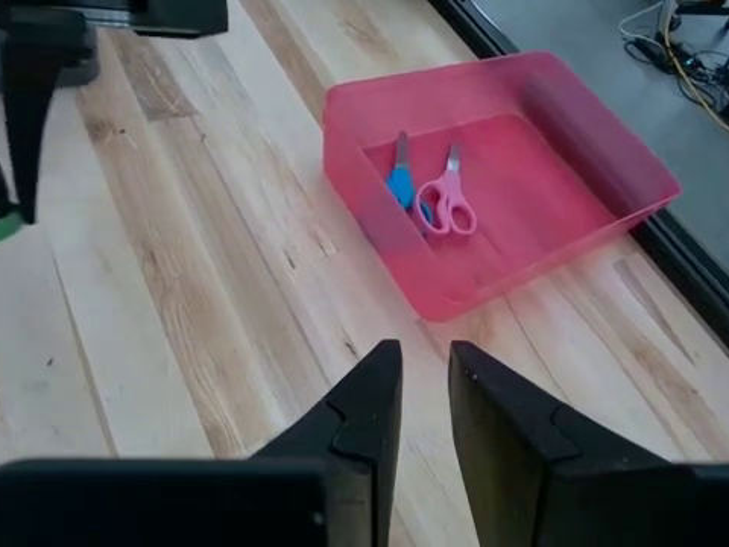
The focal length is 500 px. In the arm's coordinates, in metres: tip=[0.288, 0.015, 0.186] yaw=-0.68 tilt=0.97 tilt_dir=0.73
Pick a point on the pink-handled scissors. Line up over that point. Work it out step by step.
Pink-handled scissors: pixel (438, 195)
Going straight down, the gripper lands at: (312, 509)
Gap right in the image: about 0.085 m
Gap up in the image: about 0.243 m
Image right, in the arm's axes = (cos(yaw), sin(yaw)) = (cos(-0.68), sin(-0.68)) = (0.778, -0.629)
Image up, in the arm's axes = (-sin(yaw), cos(yaw)) = (0.629, 0.778)
Move = gap right * image right + gap up * image up = 0.085 * (0.778, -0.629) + 0.243 * (0.629, 0.778) = (0.219, 0.136) m
New position = tip + move = (0.288, 0.015) + (0.219, 0.136) = (0.507, 0.151) m
Length of the move = sqrt(0.219^2 + 0.136^2) = 0.258 m
Lined up already (within 0.02 m)? 0.258 >= 0.02, so no
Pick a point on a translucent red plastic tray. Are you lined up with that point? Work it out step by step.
Translucent red plastic tray: pixel (567, 181)
Going straight down, the gripper lands at: (312, 509)
Gap right in the image: about 0.224 m
Gap up in the image: about 0.299 m
Image right, in the arm's axes = (cos(yaw), sin(yaw)) = (cos(-0.68), sin(-0.68)) = (0.778, -0.629)
Image up, in the arm's axes = (-sin(yaw), cos(yaw)) = (0.629, 0.778)
Move = gap right * image right + gap up * image up = 0.224 * (0.778, -0.629) + 0.299 * (0.629, 0.778) = (0.362, 0.092) m
New position = tip + move = (0.288, 0.015) + (0.362, 0.092) = (0.650, 0.107) m
Length of the move = sqrt(0.362^2 + 0.092^2) = 0.374 m
Lined up (within 0.02 m)? 0.374 >= 0.02, so no
